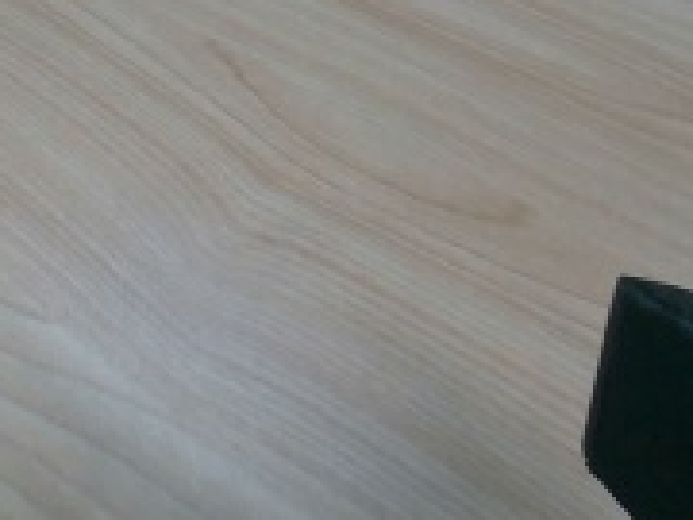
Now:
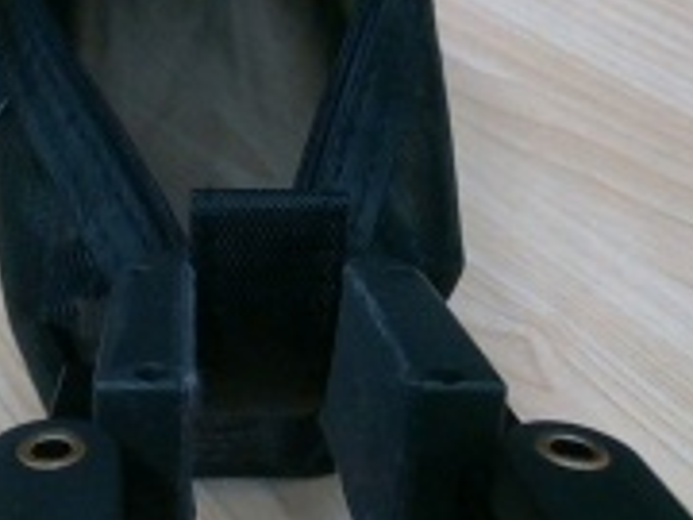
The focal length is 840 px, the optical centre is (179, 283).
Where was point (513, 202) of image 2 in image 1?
out of view
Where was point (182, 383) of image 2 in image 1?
on the gripper
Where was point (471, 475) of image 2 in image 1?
on the gripper
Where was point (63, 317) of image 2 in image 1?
out of view
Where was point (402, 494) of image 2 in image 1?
on the gripper
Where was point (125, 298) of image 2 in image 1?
on the gripper
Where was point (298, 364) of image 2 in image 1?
out of view
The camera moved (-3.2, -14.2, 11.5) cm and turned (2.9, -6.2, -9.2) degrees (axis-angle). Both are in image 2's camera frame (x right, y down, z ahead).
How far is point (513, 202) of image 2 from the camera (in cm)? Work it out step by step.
In image 1: out of view, so can't triangulate
Depth: about 21.1 cm
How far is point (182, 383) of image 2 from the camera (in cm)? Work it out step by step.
In image 1: it moves with the camera, so can't triangulate
Depth: about 7.5 cm
